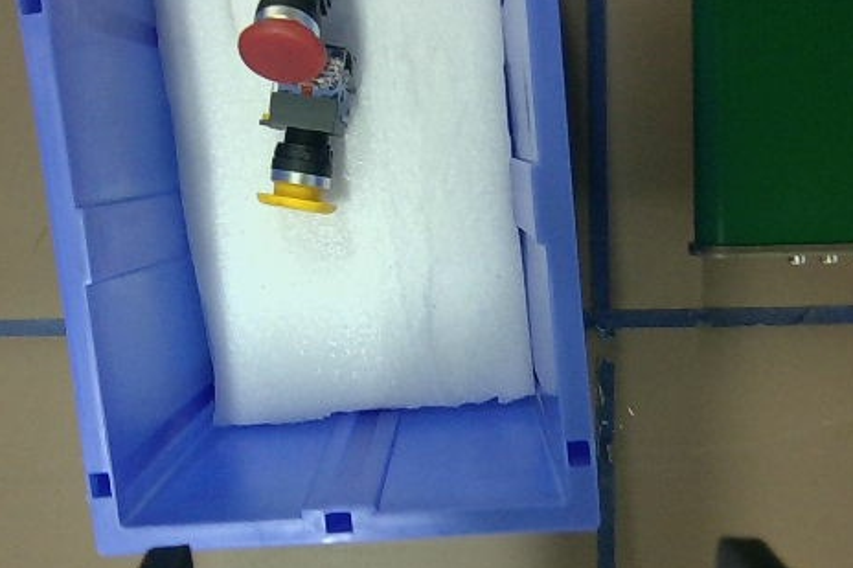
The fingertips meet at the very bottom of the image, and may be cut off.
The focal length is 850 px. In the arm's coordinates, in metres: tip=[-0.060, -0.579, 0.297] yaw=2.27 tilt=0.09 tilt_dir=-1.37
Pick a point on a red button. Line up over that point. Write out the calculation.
Red button: pixel (280, 50)
Going straight down, the gripper lands at: (453, 331)
Error right in the image ≈ -0.073 m
Error up in the image ≈ 0.133 m
Image right, in the arm's axes = (cos(yaw), sin(yaw)) = (cos(2.27), sin(2.27)) = (-0.644, 0.765)
Image up, in the arm's axes = (-sin(yaw), cos(yaw)) = (-0.765, -0.644)
Move = error right × image right + error up × image up = -0.073 × (-0.644, 0.765) + 0.133 × (-0.765, -0.644) = (-0.055, -0.141) m
Target = tip + move = (-0.060, -0.579) + (-0.055, -0.141) = (-0.115, -0.720) m
Distance to move = √((-0.055)² + (-0.141)²) = 0.151 m
Already lined up (within 0.02 m)? 0.151 ≥ 0.02, so no
